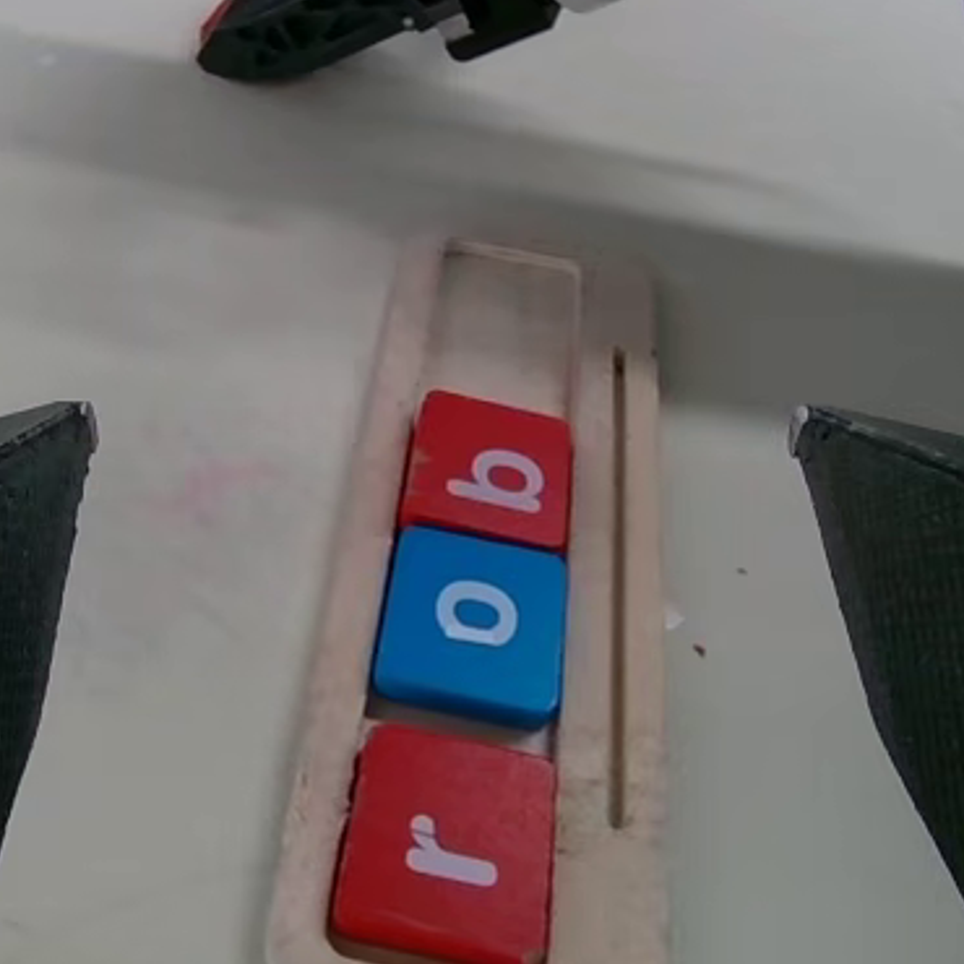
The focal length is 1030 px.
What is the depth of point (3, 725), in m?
0.08
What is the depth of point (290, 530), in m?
0.18
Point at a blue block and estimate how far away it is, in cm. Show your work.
Location: (470, 647)
Edge pixels: (383, 609), (562, 645)
Size in the image = √((562 - 383)² + (645 - 609)²) = 183 px
Real size ≈ 2.9 cm
Depth = focal length × real size / size in the image = 1030 × 2.9 / 183 = 16.3 cm
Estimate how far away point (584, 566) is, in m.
0.18
